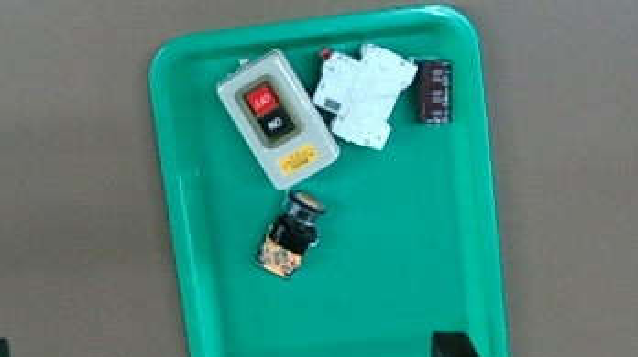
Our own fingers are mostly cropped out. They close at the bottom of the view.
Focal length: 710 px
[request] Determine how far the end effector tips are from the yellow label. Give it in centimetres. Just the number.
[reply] 38.6
